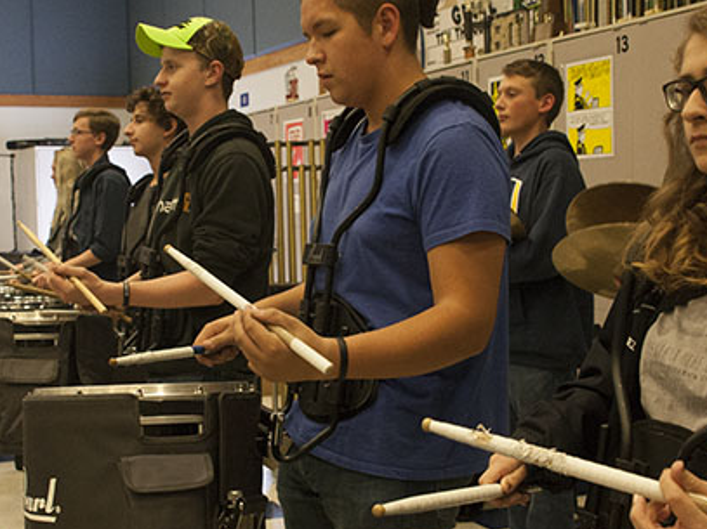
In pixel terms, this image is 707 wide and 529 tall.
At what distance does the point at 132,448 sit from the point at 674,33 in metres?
2.90

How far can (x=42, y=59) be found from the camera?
40.5 ft

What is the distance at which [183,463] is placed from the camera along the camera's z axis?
187 cm

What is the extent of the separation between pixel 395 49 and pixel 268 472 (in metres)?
3.92

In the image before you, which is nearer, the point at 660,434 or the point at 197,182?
the point at 660,434

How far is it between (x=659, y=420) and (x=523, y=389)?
5.93 ft

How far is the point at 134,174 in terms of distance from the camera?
12.1 metres

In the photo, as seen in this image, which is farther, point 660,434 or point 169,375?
point 169,375

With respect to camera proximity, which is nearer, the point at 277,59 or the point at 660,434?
the point at 660,434

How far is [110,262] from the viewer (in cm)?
416

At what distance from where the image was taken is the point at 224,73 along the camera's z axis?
8.81 feet

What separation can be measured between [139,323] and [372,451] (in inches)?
48.9

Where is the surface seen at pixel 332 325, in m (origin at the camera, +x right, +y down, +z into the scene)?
(-0.03, 0.09, 1.64)

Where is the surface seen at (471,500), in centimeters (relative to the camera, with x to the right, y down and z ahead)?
(13, 26, 118)

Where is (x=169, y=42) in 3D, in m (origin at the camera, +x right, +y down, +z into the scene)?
(-0.45, -0.54, 2.62)

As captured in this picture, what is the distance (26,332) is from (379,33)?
6.13ft

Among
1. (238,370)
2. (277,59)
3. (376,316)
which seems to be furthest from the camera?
(277,59)

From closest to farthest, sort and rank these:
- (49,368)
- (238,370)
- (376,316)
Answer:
(376,316)
(238,370)
(49,368)

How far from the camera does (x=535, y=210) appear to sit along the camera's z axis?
10.6 ft

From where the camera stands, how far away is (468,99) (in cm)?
163

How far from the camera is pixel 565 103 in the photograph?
4.60 metres

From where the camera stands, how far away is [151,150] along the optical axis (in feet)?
12.5

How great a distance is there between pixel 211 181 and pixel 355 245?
2.96ft
